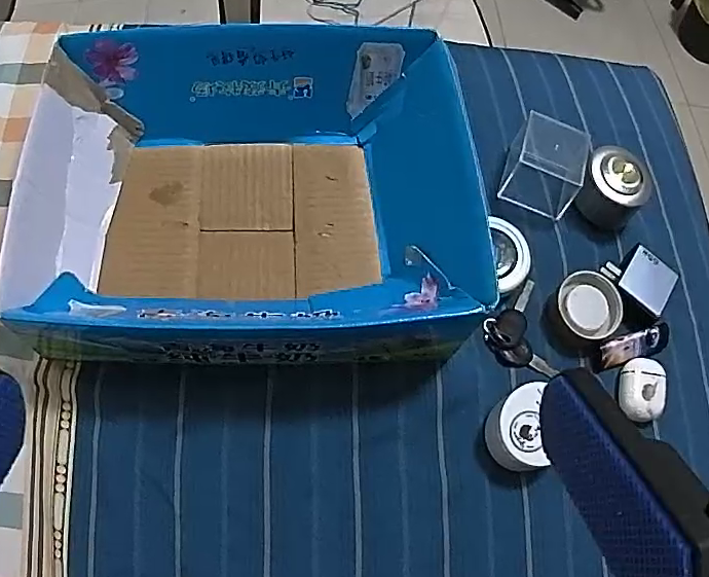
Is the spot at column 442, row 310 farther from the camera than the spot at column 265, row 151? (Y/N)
N
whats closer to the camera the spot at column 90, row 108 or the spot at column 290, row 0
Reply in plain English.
Looks like the spot at column 90, row 108.
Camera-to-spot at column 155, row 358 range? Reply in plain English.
I'd say 47.1 centimeters.
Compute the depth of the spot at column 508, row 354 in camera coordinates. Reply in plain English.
I'd say 53.3 centimeters.
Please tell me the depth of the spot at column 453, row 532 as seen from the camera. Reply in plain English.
Estimated at 47.4 centimeters.
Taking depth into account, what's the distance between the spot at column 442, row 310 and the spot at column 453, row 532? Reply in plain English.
Around 18.7 centimeters.
